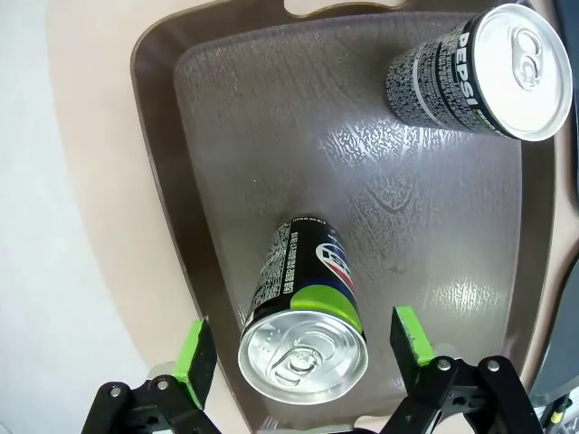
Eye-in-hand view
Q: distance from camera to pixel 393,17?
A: about 7.2 in
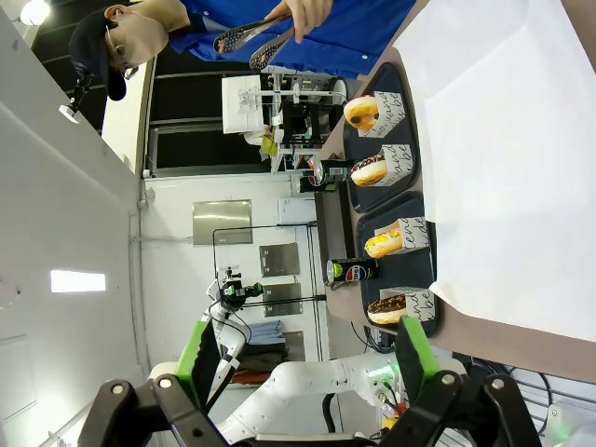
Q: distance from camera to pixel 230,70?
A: about 151.6 in
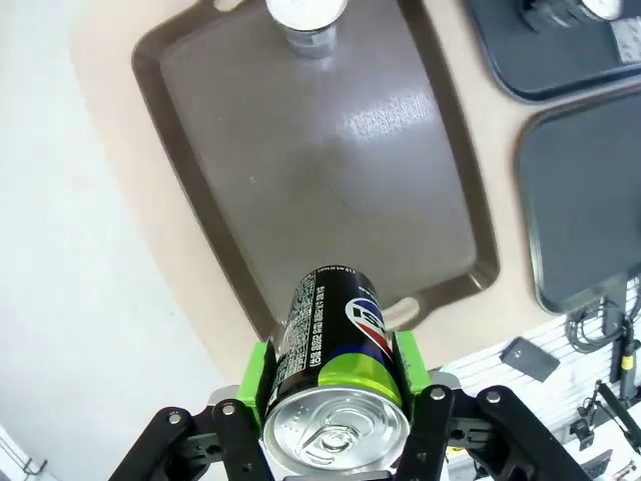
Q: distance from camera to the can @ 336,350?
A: about 4.7 in
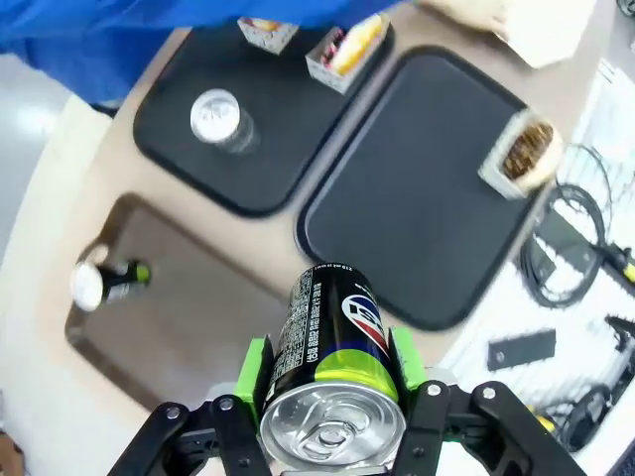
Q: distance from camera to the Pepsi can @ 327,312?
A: about 5.6 in
